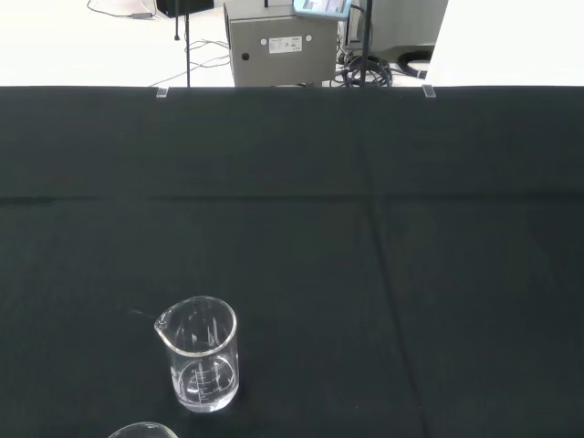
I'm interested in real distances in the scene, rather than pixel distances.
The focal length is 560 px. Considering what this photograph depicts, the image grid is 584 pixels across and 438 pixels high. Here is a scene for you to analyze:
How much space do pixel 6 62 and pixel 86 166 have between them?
2163mm

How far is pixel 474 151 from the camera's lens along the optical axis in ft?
2.992

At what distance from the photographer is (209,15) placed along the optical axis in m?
3.111

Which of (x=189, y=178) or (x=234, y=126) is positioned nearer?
(x=189, y=178)

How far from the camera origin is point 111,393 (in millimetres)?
562

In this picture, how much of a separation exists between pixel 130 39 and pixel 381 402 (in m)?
2.711

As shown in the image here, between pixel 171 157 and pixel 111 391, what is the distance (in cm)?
42.0

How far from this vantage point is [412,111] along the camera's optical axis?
3.297 ft

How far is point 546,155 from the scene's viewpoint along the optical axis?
2.964 ft

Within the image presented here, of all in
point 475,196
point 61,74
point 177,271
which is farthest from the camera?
point 61,74

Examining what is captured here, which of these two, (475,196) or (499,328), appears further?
(475,196)

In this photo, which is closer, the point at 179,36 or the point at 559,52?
the point at 559,52

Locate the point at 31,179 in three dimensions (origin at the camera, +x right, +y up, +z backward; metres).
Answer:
(-0.389, 0.060, -0.832)

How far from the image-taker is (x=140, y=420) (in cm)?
54.1

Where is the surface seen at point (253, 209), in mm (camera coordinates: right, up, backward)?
(-58, 15, -789)

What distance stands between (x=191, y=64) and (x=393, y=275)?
2207mm

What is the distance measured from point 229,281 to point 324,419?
0.692 feet

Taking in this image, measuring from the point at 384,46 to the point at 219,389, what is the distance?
2.512 m

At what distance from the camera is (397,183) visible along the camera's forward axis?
839 millimetres

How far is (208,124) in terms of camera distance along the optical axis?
3.150ft

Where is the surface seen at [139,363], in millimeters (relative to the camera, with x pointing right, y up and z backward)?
(-163, -151, -590)

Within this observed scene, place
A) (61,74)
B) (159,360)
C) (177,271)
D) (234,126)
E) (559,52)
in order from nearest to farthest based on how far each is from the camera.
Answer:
(159,360) < (177,271) < (234,126) < (559,52) < (61,74)

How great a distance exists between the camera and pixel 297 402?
55.8 centimetres
